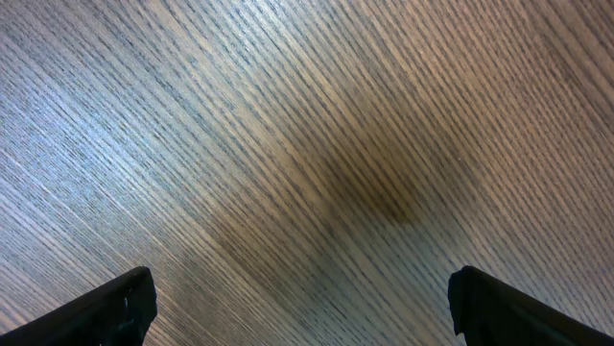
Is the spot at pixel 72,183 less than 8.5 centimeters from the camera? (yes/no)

No

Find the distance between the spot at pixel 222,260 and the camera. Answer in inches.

4.8

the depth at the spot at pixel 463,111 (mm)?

108

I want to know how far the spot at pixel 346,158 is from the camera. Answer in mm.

112

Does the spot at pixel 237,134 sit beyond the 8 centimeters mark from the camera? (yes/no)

Yes

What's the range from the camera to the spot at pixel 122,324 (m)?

0.080

